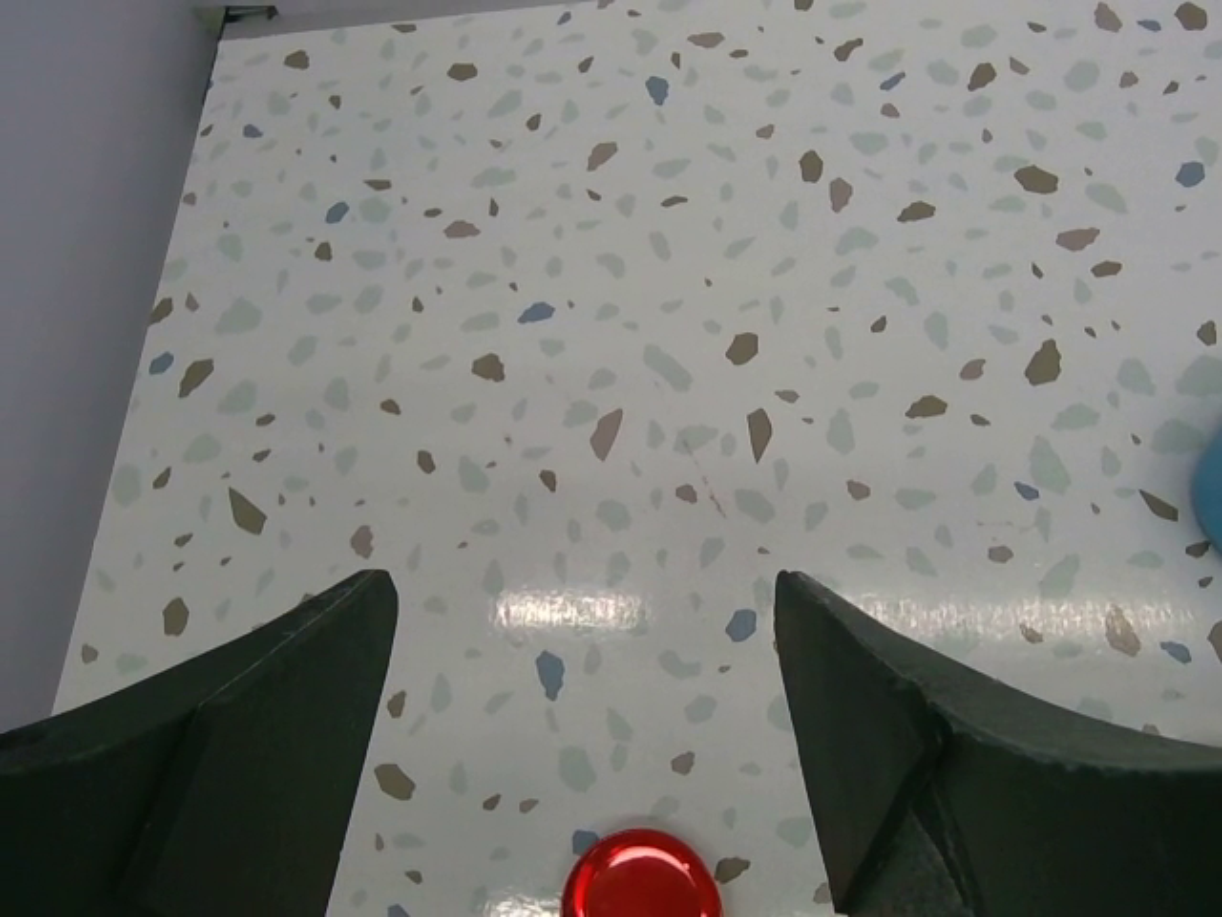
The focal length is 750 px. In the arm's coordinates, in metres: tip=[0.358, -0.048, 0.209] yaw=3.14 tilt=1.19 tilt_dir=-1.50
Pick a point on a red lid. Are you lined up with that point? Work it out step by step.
Red lid: pixel (638, 874)
Going straight down, the gripper lands at: (673, 664)
Offset right in the picture ≈ -0.015 m
Offset up in the picture ≈ -0.081 m
Picture right, in the arm's axes = (cos(yaw), sin(yaw)) = (cos(3.14), sin(3.14)) = (-1.000, 0.002)
Picture up, in the arm's axes = (-sin(yaw), cos(yaw)) = (-0.002, -1.000)
Move = offset right * picture right + offset up * picture up = -0.015 * (-1.000, 0.002) + (-0.081) * (-0.002, -1.000) = (0.015, 0.081) m
New position = tip + move = (0.358, -0.048) + (0.015, 0.081) = (0.373, 0.033) m
Distance to move = sqrt(0.015^2 + 0.081^2) = 0.082 m
Lined up (within 0.02 m)? 0.082 >= 0.02, so no
